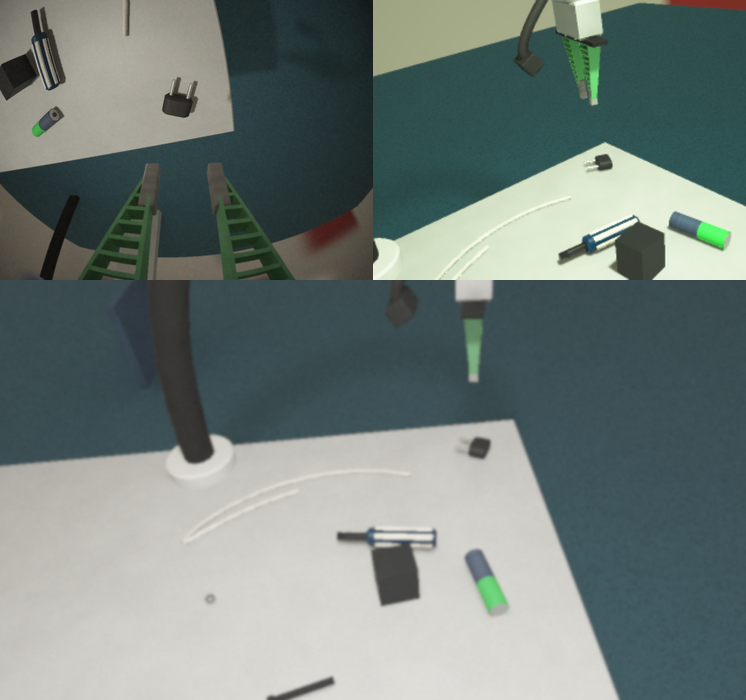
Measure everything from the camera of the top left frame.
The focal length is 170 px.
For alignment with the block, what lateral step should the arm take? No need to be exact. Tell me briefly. Roughly 22cm left for the block.
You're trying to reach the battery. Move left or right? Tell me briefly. The battery? left.
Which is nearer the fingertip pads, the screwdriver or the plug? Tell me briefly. The plug is nearer.
